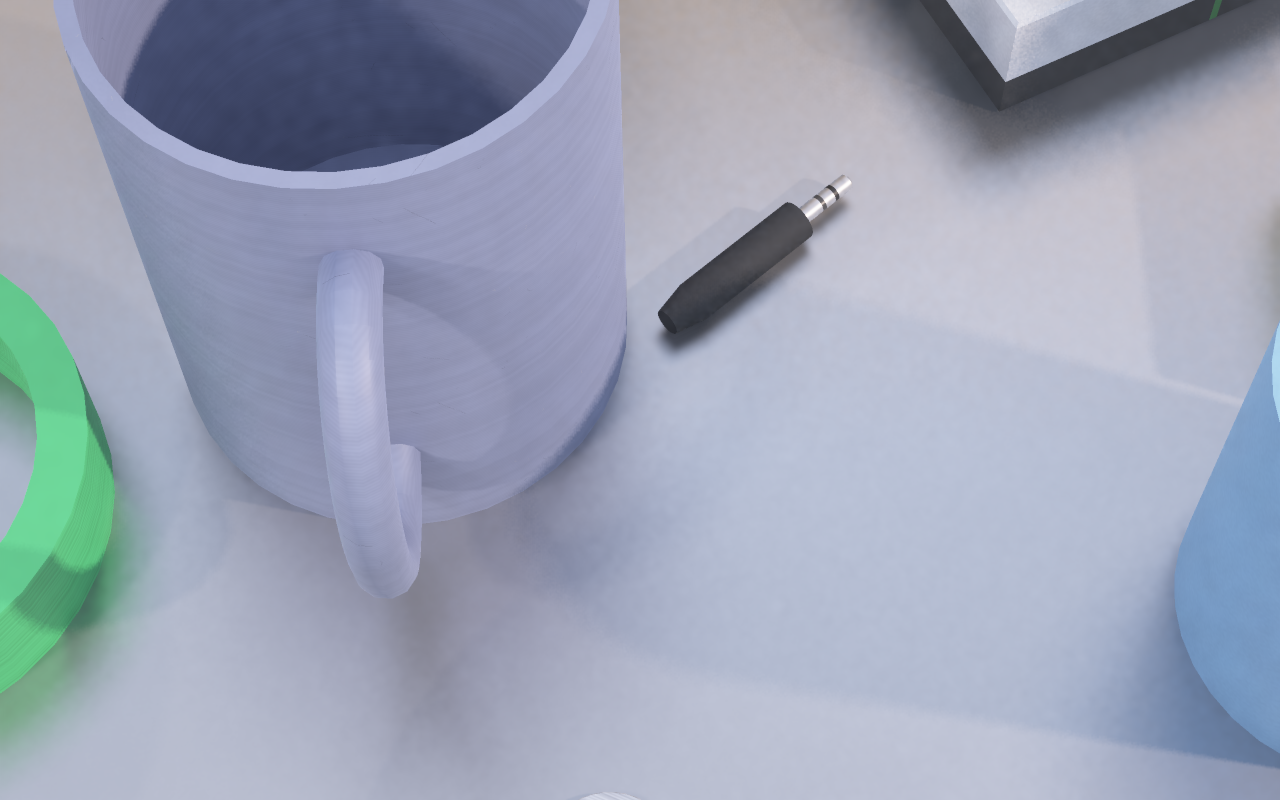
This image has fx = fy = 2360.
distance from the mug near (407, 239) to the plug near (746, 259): 11.6 cm
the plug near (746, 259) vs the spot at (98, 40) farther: The plug near (746, 259)
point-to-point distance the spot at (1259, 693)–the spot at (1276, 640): 2.0 cm
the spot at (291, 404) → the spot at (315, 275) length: 4.6 cm
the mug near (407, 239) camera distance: 35.8 cm
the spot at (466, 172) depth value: 35.0 cm
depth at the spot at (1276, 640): 39.1 cm
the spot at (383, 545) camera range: 36.7 cm
